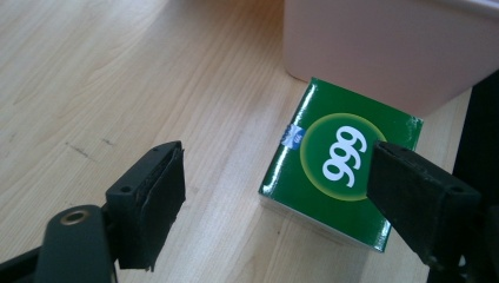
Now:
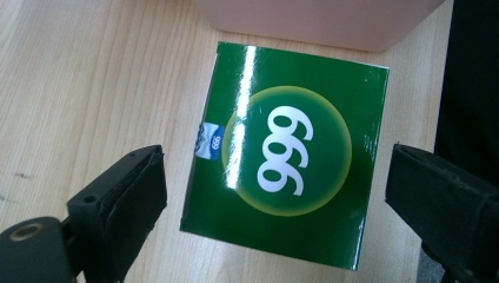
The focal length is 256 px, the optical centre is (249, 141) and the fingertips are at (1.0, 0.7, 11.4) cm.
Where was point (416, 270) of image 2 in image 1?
out of view
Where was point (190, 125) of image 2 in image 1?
[252, 137]
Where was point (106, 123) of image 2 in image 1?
[186, 119]
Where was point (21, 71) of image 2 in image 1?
[134, 67]
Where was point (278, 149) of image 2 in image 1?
[340, 153]
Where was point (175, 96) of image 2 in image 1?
[246, 113]
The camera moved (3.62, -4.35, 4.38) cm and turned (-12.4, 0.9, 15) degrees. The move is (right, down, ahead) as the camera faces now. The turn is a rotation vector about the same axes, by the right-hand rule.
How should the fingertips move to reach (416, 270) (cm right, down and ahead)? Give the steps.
In image 1: out of view, so can't triangulate
Estimated depth ~ 17.0 cm
Right of the camera = (x - centre x) * depth / focal length = (416 - 249) * 17.0 / 256 = 11.1 cm
Down from the camera = (y - centre y) * depth / focal length = (270 - 141) * 17.0 / 256 = 8.6 cm
From the fingertips = (right, down, depth) - fingertips = (11.1, 8.6, 17.0) - (1.0, 0.7, 11.4) = (10.1, 7.9, 5.6) cm
Between the fingers? no
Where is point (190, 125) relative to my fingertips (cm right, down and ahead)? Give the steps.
In image 1: (252, 137)
Lens distortion: small
With the camera's turn undone = (252, 137) rotated by (12.4, -0.9, -15) degrees = (239, 81)
Parallax in x = 239 - 190 = 49 px
Pixels from centre = 239 - 249 = -10 px
Depth = (focal length * move right - pixels from centre * move ahead) / parallax = (256 * 3.62 - (-10) * 4.38) / 49 = (926.72 - (-43.8)) / 49 = 970.52 / 49 = 19.8 cm
Right of the camera = (x - centre x) * depth / focal length = (190 - 249) * 19.8 / 256 = -4.6 cm
Down from the camera = (y - centre y) * depth / focal length = (125 - 141) * 19.8 / 256 = -1.2 cm
From the fingertips = (right, down, depth) - fingertips = (-4.6, -1.2, 19.8) - (1.0, 0.7, 11.4) = (-5.6, -1.9, 8.4) cm
Between the fingers? no
